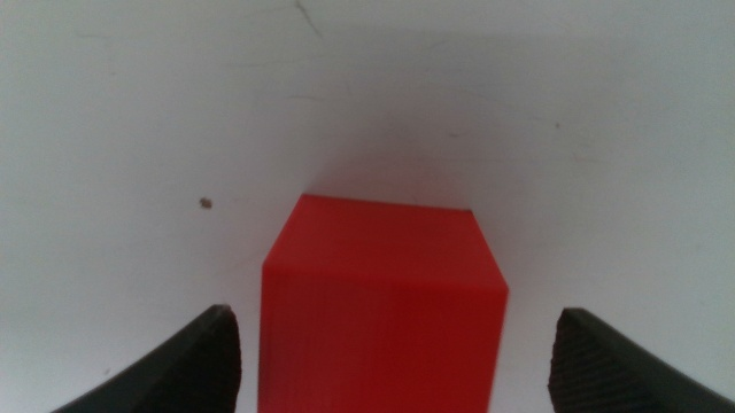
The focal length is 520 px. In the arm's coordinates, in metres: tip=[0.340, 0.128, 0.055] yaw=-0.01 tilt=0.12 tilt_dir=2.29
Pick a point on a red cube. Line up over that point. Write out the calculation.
Red cube: pixel (386, 288)
Spot straight below the gripper: (396, 344)
Gap right in the image: about -0.002 m
Gap up in the image: about 0.018 m
Image right, in the arm's axes = (cos(yaw), sin(yaw)) = (cos(-0.01), sin(-0.01)) = (1.000, -0.010)
Image up, in the arm's axes = (-sin(yaw), cos(yaw)) = (0.010, 1.000)
Move = gap right * image right + gap up * image up = -0.002 * (1.000, -0.010) + 0.018 * (0.010, 1.000) = (-0.002, 0.018) m
Target = tip + move = (0.340, 0.128) + (-0.002, 0.018) = (0.338, 0.146) m
Length of the move = sqrt((-0.002)^2 + 0.018^2) = 0.018 m
Lined up before moving (within 0.02 m)? 0.018 < 0.02, so yes
